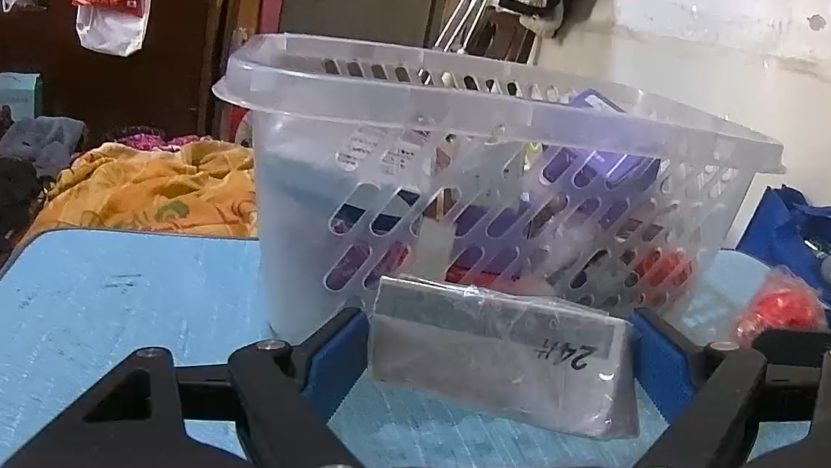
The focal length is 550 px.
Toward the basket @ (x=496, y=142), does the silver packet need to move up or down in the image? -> up
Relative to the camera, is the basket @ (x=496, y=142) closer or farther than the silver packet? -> farther
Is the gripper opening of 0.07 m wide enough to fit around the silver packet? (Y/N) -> Y
